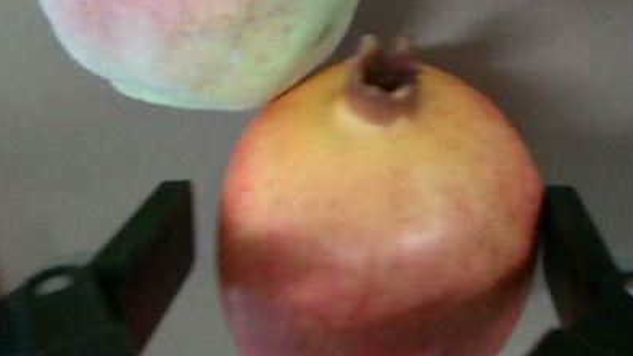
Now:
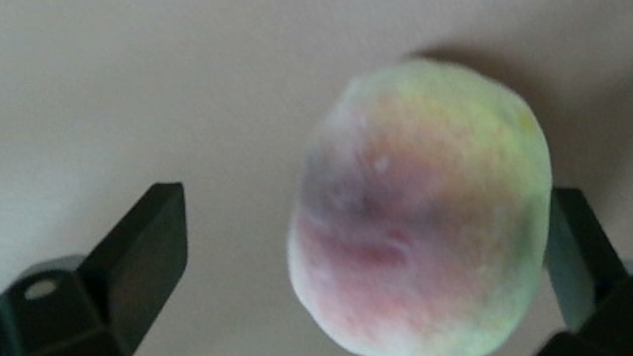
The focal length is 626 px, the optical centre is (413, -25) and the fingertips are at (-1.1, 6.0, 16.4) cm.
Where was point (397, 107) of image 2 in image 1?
out of view
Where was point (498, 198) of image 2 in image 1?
out of view
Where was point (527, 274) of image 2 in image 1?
[311, 2]
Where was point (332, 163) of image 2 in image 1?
out of view
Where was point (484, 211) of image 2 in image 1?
out of view
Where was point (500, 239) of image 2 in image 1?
out of view
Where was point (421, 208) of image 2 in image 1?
out of view
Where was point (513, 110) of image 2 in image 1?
out of view
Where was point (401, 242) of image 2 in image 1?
out of view
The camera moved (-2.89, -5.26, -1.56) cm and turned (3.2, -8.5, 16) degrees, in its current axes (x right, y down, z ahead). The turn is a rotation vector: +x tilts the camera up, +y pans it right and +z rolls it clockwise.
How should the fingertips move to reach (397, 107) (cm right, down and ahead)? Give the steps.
Match in image 1: out of view, so can't triangulate
Depth by eye ≈ 15.7 cm
Right of the camera = (x − centre x) × depth ÷ focal length = (397 − 413) × 15.7 ÷ 626 = -0.4 cm
Down from the camera = (y − centre y) × depth ÷ focal length = (107 − (-25)) × 15.7 ÷ 626 = 3.3 cm
From the fingertips = (right, down, depth) − fingertips = (-0.4, 3.3, 15.7) − (-1.1, 6.0, 16.4) = (0.7, -2.7, -0.7) cm
Between the fingers? no
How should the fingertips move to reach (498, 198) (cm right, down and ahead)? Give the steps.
Match in image 1: out of view, so can't triangulate
Depth by eye ≈ 14.9 cm
Right of the camera = (x − centre x) × depth ÷ focal length = (498 − 413) × 14.9 ÷ 626 = 2.0 cm
Down from the camera = (y − centre y) × depth ÷ focal length = (198 − (-25)) × 14.9 ÷ 626 = 5.3 cm
From the fingertips = (right, down, depth) − fingertips = (2.0, 5.3, 14.9) − (-1.1, 6.0, 16.4) = (3.1, -0.7, -1.5) cm
Between the fingers? maybe
